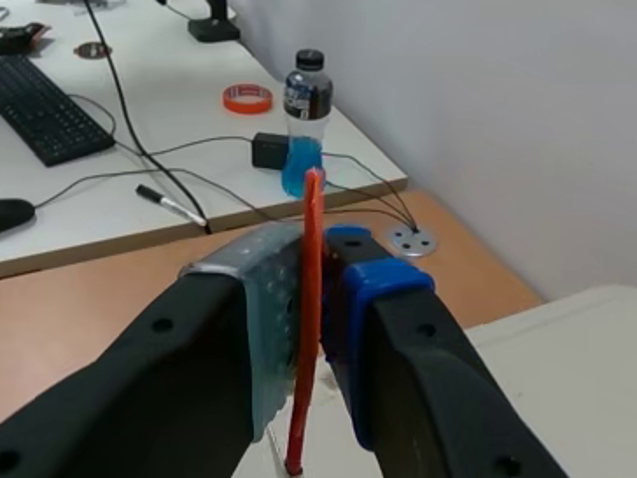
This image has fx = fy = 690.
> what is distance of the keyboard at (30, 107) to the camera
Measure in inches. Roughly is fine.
approx. 48 in
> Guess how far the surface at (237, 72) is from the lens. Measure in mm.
approx. 1412 mm
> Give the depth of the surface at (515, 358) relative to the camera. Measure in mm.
approx. 522 mm
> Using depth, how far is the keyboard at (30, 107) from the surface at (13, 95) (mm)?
approx. 60 mm
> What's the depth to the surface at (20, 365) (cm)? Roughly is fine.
approx. 79 cm
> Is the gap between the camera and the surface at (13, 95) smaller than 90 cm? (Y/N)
N
